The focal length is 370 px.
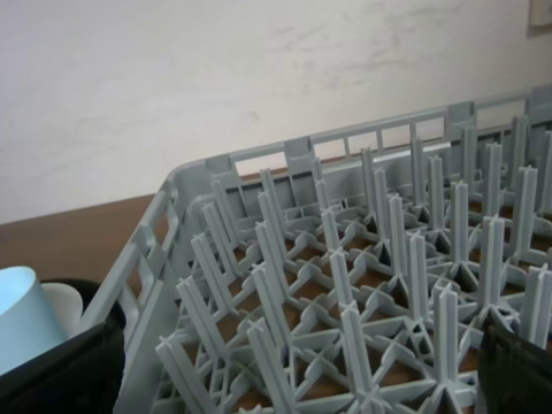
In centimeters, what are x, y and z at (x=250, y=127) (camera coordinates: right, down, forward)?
(-4.0, -12.7, 59.7)

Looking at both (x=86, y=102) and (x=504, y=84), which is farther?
(x=86, y=102)

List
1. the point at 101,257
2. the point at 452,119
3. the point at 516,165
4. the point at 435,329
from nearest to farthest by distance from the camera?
the point at 435,329 → the point at 516,165 → the point at 452,119 → the point at 101,257

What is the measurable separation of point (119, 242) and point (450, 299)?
46.5cm

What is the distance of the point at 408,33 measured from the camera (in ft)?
1.697

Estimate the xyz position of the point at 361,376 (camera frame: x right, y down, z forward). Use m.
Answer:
(0.054, 0.106, 0.229)

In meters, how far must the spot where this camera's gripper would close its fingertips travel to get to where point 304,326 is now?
0.213

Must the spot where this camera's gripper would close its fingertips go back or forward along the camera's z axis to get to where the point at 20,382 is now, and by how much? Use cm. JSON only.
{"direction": "back", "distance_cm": 2.9}

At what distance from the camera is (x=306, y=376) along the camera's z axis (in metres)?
0.253

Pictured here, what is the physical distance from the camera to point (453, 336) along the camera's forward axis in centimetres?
21.1

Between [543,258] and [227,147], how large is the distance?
46.2cm

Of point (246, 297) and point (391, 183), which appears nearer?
point (246, 297)

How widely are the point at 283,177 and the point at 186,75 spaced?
0.242 meters

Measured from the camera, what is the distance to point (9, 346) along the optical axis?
0.973 feet

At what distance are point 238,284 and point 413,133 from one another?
25.7 centimetres

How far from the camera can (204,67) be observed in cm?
55.8

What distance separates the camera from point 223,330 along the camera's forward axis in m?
0.330

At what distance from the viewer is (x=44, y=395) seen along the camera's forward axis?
0.229 feet

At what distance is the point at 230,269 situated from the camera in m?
0.386

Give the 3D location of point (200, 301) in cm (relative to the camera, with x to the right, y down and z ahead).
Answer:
(-5.5, 7.0, 28.1)

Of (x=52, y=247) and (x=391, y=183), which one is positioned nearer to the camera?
(x=391, y=183)

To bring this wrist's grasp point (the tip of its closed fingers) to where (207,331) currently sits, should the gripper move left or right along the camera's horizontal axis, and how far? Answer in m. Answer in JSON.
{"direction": "left", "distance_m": 0.057}

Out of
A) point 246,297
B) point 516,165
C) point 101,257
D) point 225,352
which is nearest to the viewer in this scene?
point 225,352

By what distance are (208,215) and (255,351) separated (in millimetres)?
197

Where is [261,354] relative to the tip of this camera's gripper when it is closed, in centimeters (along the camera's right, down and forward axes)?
(-1.4, 5.2, 12.5)

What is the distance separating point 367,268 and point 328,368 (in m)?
0.115

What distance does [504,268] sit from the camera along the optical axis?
298 mm
